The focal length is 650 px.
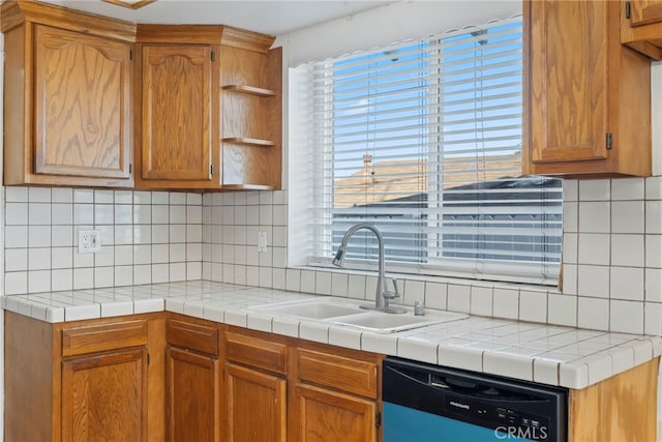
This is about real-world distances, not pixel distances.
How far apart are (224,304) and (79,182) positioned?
875 mm

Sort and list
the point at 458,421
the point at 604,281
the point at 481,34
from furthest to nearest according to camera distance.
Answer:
the point at 481,34 > the point at 604,281 > the point at 458,421

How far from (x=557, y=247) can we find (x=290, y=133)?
1.43 m

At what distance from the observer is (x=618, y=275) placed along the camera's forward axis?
6.89 ft

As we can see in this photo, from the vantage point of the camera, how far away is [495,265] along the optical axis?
2.54 metres

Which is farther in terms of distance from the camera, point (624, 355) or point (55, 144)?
point (55, 144)

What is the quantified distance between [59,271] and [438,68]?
6.55 feet

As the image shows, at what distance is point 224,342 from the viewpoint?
2.62 metres

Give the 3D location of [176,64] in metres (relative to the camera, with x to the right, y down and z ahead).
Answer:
(-0.74, -0.74, 3.11)

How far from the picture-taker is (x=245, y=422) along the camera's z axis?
8.29 ft

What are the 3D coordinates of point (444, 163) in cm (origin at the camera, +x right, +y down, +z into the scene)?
(47, -24, 272)

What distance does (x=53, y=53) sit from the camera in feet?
9.25

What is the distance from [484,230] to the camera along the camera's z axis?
8.46ft

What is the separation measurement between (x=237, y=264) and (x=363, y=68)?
1.22 meters

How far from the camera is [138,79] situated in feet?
10.2

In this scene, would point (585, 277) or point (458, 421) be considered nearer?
point (458, 421)

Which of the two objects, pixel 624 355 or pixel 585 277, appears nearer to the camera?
pixel 624 355

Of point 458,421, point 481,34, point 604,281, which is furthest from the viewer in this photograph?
point 481,34

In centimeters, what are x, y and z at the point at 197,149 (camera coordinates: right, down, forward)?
(-64, -34, 309)

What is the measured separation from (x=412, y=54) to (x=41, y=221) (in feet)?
6.14

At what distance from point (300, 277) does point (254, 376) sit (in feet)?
2.46

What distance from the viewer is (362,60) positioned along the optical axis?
306cm

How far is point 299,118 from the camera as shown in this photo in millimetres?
3246
